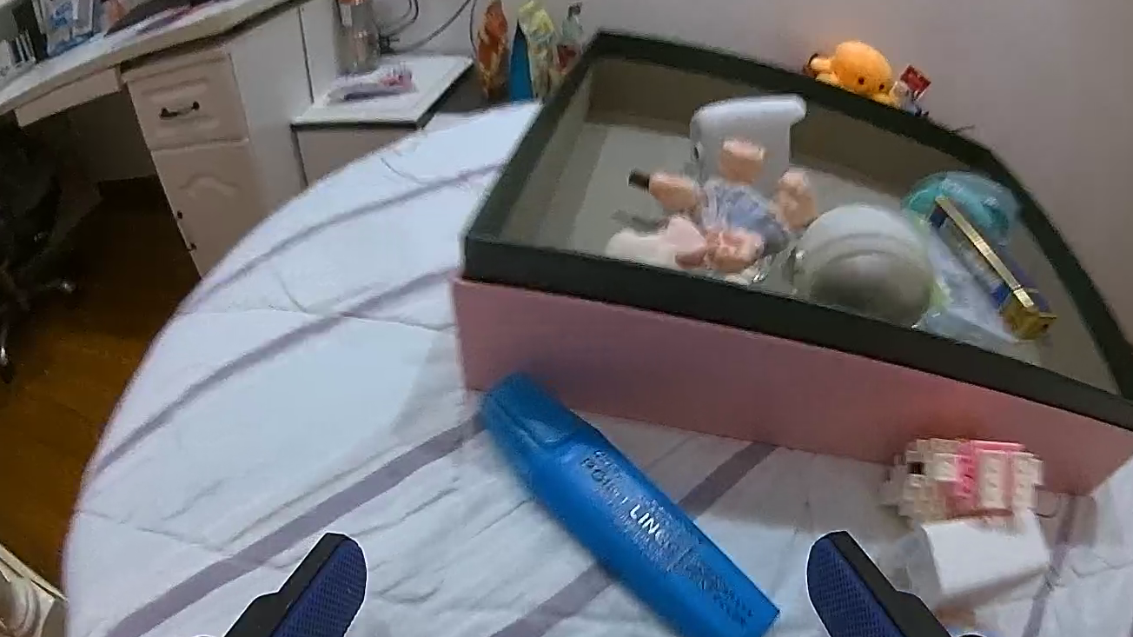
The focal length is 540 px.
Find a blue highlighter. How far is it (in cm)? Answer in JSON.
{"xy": [635, 530], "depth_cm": 13.1}
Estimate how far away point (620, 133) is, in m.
0.288
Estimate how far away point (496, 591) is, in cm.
12.8
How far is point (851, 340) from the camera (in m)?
0.129
